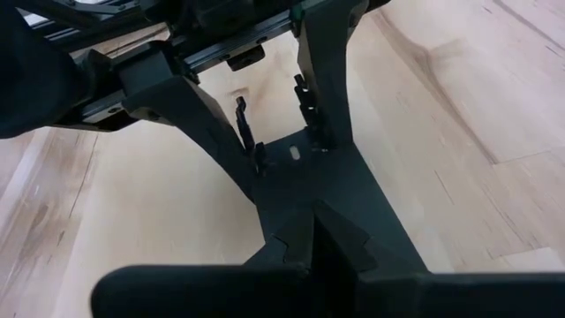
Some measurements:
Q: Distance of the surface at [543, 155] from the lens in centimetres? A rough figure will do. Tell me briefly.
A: The camera sees the surface at [543, 155] at a depth of 16 cm.
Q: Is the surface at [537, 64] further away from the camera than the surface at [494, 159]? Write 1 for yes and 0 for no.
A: 1
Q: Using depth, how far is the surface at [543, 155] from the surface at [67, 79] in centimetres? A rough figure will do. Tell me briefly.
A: Between the surface at [543, 155] and the surface at [67, 79], the distance is 23 cm.
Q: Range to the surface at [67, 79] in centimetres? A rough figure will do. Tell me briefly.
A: From the viewpoint of this photo, the surface at [67, 79] is 11 cm away.
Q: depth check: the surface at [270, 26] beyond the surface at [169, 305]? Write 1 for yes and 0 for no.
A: 1
